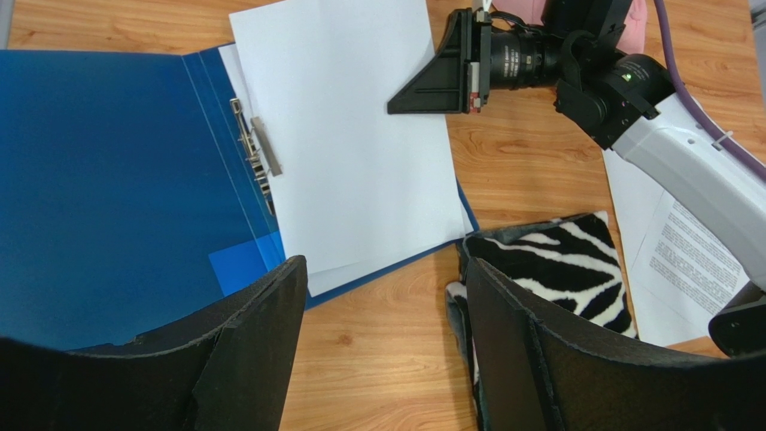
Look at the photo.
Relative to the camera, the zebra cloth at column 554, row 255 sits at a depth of 48cm.
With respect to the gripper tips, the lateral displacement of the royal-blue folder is 26cm to the left.
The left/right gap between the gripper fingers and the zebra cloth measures 20cm to the right.
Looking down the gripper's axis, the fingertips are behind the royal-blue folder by 16cm.
